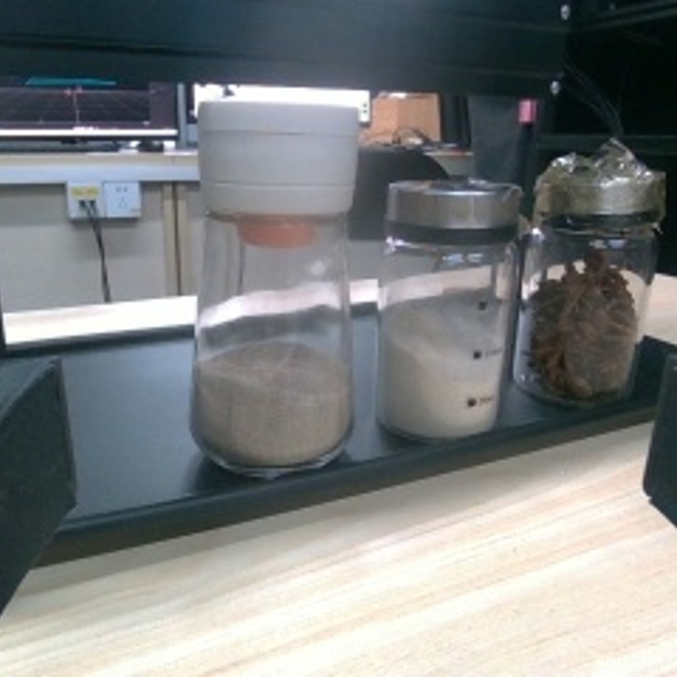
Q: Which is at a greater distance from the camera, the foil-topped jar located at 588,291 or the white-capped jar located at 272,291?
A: the foil-topped jar
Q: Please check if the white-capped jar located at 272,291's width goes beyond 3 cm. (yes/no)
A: yes
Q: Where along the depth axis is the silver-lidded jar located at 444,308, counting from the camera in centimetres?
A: roughly 26.3 cm
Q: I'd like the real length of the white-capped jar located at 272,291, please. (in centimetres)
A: roughly 13.8 cm
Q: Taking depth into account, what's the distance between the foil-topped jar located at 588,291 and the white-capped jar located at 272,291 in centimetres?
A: roughly 19.3 cm
